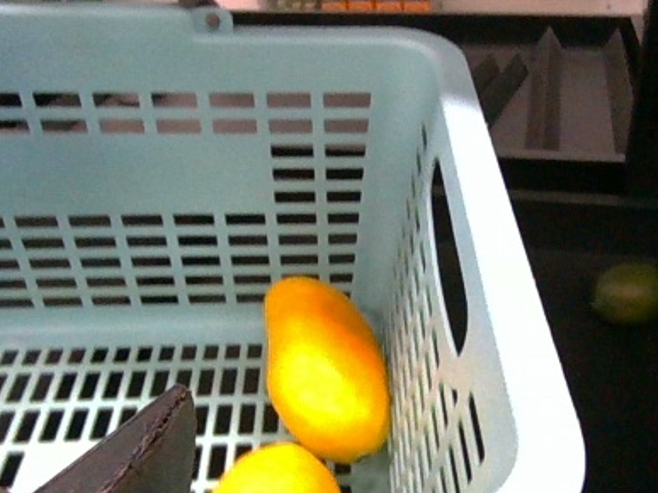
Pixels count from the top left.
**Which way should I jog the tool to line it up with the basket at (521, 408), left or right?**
Right.

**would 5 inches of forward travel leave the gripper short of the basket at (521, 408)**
No.

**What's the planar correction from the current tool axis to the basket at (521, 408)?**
Right: 0.8 inches, then down: 2.1 inches.

